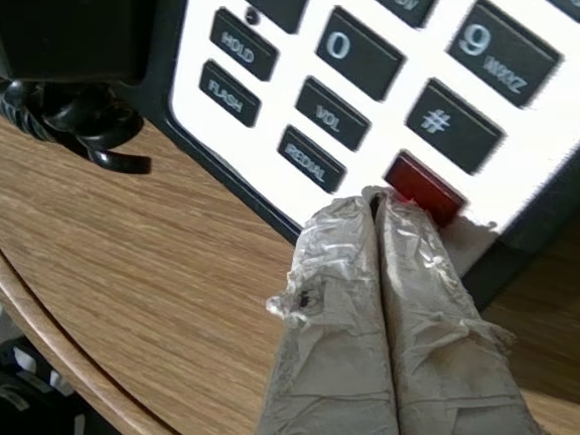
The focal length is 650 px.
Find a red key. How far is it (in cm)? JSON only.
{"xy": [424, 187], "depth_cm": 10.7}
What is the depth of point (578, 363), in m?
0.145
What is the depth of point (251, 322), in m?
0.203
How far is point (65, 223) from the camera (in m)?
0.238
